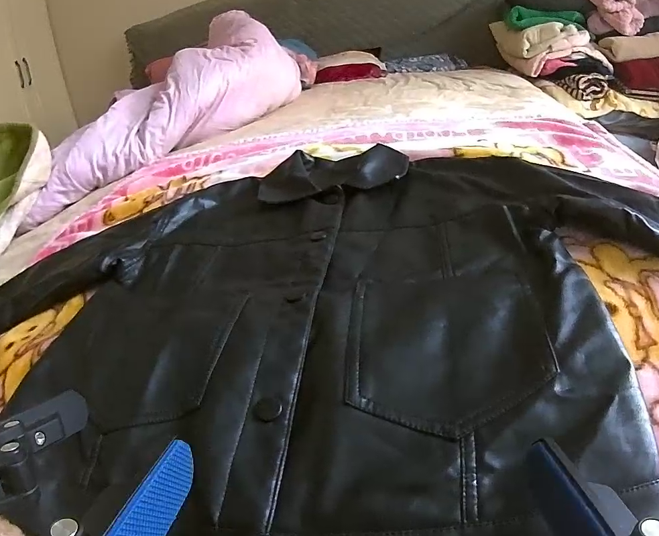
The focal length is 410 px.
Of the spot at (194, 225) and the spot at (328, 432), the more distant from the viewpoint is the spot at (194, 225).
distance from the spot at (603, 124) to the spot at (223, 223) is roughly 153.5cm
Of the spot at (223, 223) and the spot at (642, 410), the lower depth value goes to the spot at (642, 410).
